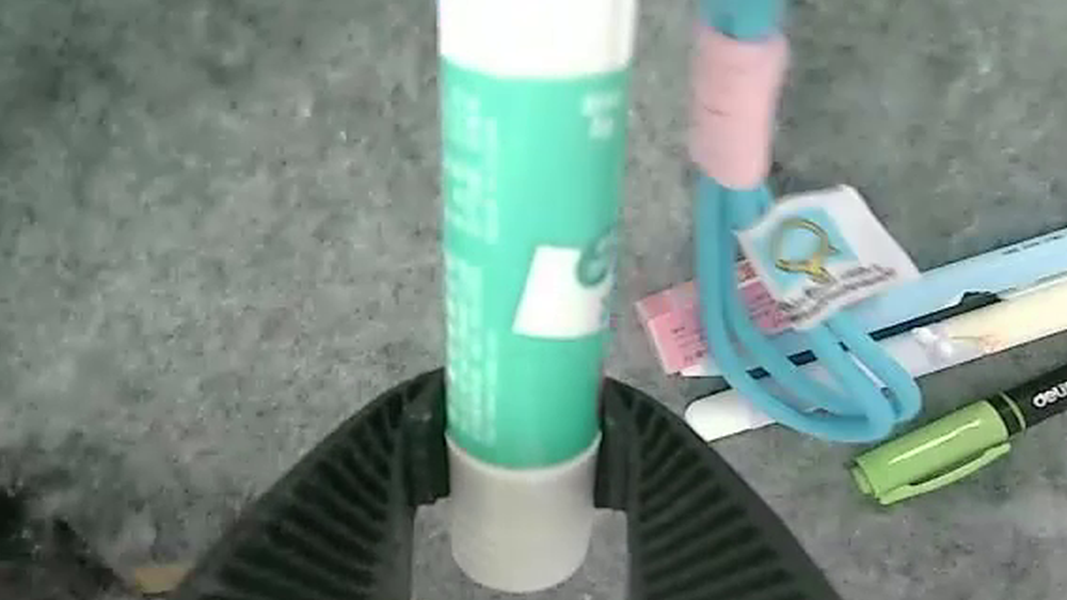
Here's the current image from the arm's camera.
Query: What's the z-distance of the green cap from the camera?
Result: Roughly 22.7 cm
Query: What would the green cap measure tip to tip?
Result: Roughly 4.1 cm
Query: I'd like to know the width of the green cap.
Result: Roughly 1.6 cm
